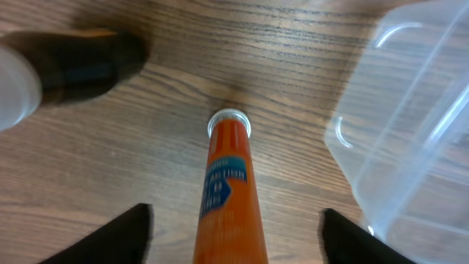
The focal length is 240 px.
Suppose the orange tube at pixel <230, 243> gets packed so it sits right over the small dark bottle at pixel <62, 67>. In the photo, does the orange tube at pixel <230, 243> move left or right?

Left.

Of the small dark bottle at pixel <62, 67> or the orange tube at pixel <230, 243>, which one would someone be wrong to call the one on the left in this photo?

The orange tube.

Is the gripper's right side, from the camera's view, the side facing the white cap at pixel <20, 81>?

No.

